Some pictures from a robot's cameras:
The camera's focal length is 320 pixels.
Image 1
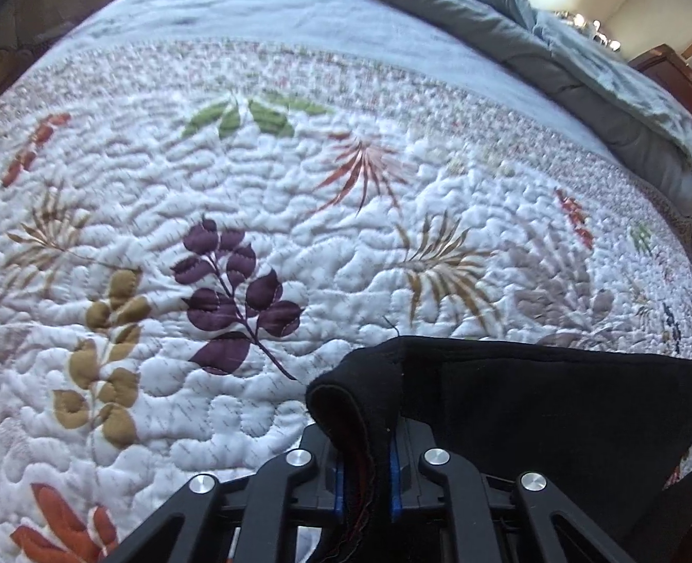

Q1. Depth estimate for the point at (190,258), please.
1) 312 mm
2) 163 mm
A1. 2)

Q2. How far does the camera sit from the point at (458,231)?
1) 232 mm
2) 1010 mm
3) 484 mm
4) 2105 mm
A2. 1)

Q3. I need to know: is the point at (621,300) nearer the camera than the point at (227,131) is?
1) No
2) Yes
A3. 1)

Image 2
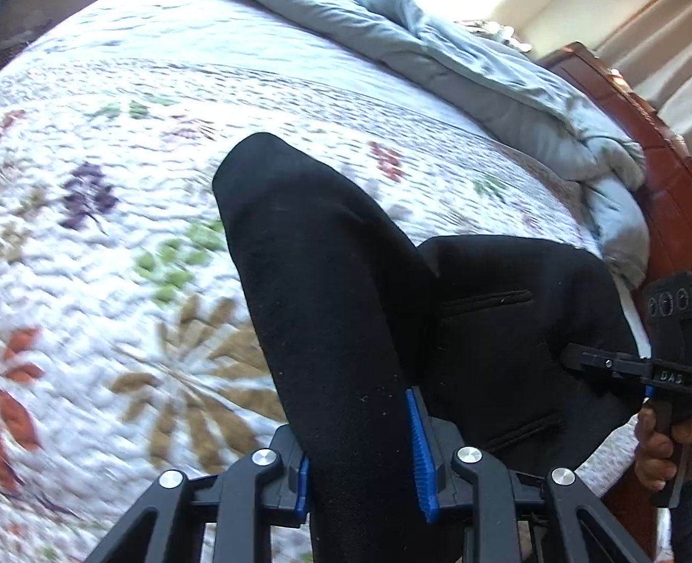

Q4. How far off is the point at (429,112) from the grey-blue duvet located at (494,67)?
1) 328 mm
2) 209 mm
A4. 1)

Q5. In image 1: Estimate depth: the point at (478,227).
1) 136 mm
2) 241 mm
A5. 2)

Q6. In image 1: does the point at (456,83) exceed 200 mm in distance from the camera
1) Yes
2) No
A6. 1)

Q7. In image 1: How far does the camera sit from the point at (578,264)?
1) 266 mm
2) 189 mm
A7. 1)

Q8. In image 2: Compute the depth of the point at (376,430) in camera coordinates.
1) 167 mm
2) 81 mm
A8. 2)

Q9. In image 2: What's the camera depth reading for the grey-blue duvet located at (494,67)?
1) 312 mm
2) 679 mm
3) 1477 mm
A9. 2)

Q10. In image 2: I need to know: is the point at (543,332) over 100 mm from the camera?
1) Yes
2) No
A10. 1)

